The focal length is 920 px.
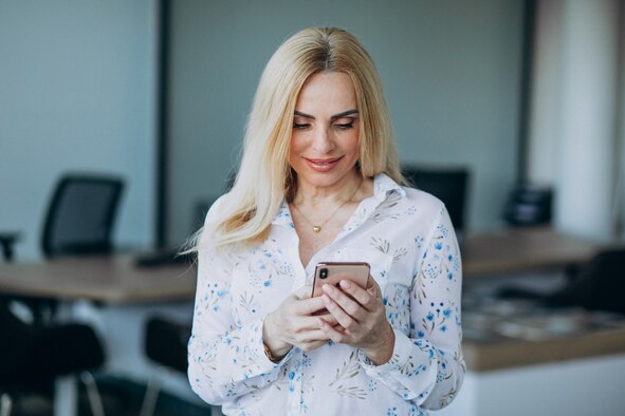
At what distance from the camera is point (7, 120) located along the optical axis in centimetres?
618

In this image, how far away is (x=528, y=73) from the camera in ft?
29.4

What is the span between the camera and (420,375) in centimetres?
157

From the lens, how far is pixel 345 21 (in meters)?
7.85

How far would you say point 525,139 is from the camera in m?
8.98

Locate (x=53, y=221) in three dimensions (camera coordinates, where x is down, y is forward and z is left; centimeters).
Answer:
(8, 534, 151)

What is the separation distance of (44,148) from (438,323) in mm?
5203

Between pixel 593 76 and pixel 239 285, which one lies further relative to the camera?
pixel 593 76

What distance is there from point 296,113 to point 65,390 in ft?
7.94

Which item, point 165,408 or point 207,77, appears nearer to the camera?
point 165,408

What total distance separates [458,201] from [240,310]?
3127 millimetres

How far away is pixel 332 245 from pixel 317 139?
0.64 ft

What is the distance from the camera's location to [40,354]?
330cm

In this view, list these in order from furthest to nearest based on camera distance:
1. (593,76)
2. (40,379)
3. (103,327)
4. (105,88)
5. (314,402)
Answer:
1. (593,76)
2. (105,88)
3. (103,327)
4. (40,379)
5. (314,402)

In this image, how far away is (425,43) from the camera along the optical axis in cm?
830

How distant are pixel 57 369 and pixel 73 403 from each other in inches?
15.6

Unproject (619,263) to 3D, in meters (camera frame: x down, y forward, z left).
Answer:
(0.25, 4.23, -1.40)

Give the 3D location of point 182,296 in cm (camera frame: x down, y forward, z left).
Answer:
(36, 375, 53)

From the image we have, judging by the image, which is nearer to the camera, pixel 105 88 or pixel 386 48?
pixel 105 88

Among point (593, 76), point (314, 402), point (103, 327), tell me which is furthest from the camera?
point (593, 76)

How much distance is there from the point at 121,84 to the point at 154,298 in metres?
3.33

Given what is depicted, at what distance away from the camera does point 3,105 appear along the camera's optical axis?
616 cm

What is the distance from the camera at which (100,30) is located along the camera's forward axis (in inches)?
258
